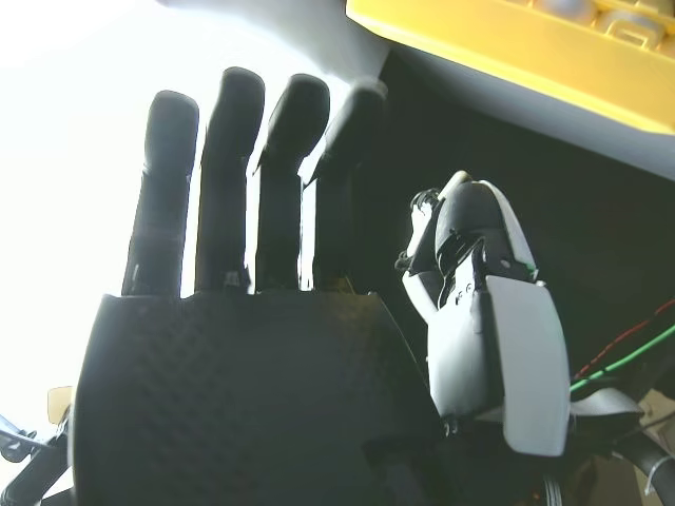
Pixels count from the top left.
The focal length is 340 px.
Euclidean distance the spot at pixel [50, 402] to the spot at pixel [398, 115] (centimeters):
68
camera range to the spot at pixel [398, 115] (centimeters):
67
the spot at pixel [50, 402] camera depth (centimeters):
27
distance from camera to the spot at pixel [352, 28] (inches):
21
